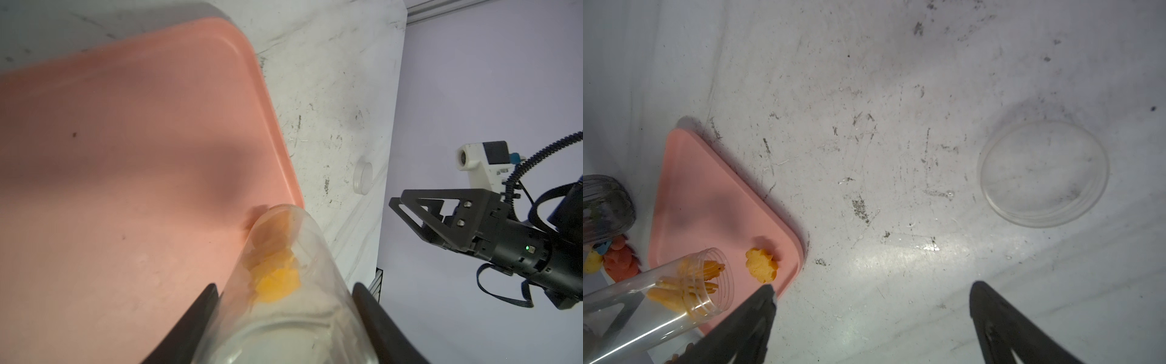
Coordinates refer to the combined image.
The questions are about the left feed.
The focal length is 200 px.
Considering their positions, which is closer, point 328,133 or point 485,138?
point 328,133

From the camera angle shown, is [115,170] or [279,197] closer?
[115,170]

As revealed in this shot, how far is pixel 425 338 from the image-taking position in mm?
637

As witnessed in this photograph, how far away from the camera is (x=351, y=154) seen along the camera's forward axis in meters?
0.385

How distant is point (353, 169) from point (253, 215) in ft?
0.841

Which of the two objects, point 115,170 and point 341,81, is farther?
point 341,81

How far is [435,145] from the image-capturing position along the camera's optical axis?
563mm

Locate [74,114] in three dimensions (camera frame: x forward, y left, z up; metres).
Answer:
(0.108, 0.112, 0.033)

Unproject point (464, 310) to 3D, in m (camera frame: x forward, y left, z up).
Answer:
(0.562, -0.491, -0.339)

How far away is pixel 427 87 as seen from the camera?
561 mm

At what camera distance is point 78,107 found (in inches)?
4.27

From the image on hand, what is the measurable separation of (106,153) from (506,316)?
83.0 centimetres

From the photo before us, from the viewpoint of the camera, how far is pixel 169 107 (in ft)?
0.462

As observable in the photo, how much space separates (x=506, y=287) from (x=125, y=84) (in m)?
0.801

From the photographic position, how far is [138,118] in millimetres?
129

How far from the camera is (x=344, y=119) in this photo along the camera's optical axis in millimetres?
347

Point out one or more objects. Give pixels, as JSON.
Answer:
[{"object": "clear jar", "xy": [286, 293]}]

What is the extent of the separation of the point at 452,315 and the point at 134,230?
31.51 inches
